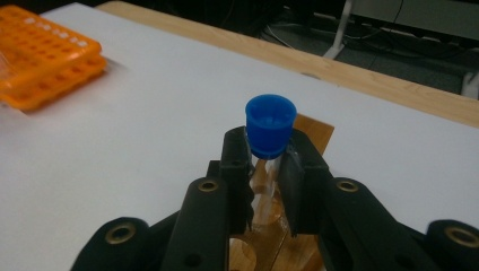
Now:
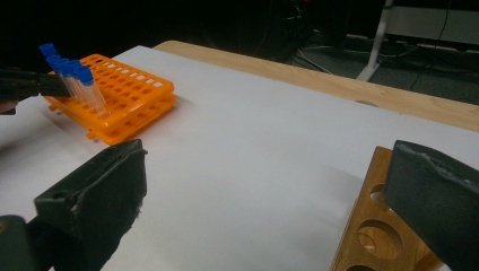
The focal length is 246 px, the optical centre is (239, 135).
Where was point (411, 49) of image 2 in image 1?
[374, 32]
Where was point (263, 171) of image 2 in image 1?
[190, 140]
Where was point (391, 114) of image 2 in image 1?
[329, 86]
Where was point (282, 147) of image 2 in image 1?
[215, 116]
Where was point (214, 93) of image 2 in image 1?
[152, 58]
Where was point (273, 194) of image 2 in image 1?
[196, 164]
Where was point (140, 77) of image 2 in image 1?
[63, 34]
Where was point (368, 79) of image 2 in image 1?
[333, 60]
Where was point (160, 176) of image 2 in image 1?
[76, 145]
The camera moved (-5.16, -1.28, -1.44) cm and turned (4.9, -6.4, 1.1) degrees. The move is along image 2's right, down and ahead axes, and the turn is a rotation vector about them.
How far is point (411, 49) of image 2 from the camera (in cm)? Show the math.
Same point in image 1: (374, 32)
Lens distortion: small
Without the rotation = (374, 32) rotated by (-4.9, 6.4, -1.1) degrees = (405, 47)
Disparity in x = 405 - 411 = -6 px, too small to triangulate
Depth by eye ≈ 171.1 cm
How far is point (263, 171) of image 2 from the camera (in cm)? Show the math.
Same point in image 1: (190, 140)
Lens distortion: small
Without the rotation = (190, 140) rotated by (-4.9, 6.4, -1.1) degrees = (218, 162)
Disparity in x = 218 - 263 = -45 px
Pixels from centre = 218 - 239 = -21 px
Depth = (focal length × move right - pixels from centre × move ahead) / disparity = (246 × (-5.16) - (-21) × (-1.44)) / (-45) = (-1269.36 - 30.24) / (-45) = -1299.6 / (-45) = 28.9 cm
